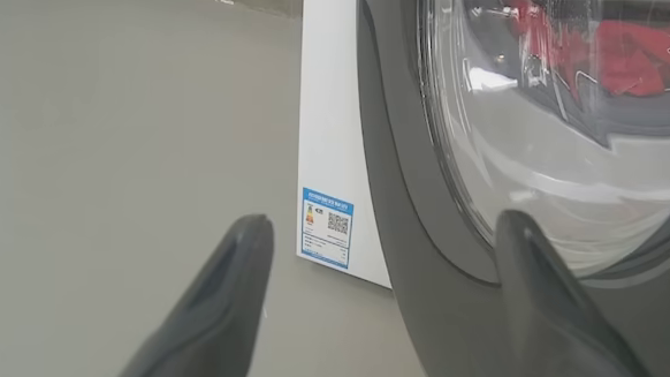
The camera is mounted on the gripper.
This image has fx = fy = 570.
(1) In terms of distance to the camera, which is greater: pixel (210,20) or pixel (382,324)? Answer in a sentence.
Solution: Looking at pixel (210,20) and pixel (382,324), the one further back is pixel (210,20).
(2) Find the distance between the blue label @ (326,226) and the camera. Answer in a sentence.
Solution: The blue label @ (326,226) has a depth from the camera of 68.8cm.
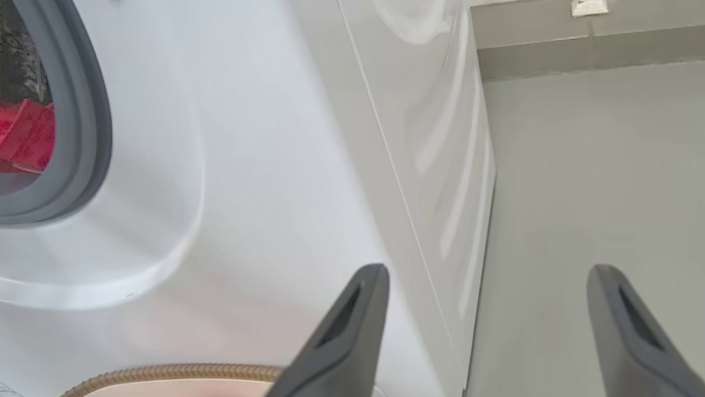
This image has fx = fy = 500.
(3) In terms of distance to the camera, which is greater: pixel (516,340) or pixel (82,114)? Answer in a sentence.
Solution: Looking at pixel (516,340) and pixel (82,114), the one further back is pixel (516,340).
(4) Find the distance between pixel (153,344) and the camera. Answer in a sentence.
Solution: Pixel (153,344) has a depth from the camera of 49.2cm.
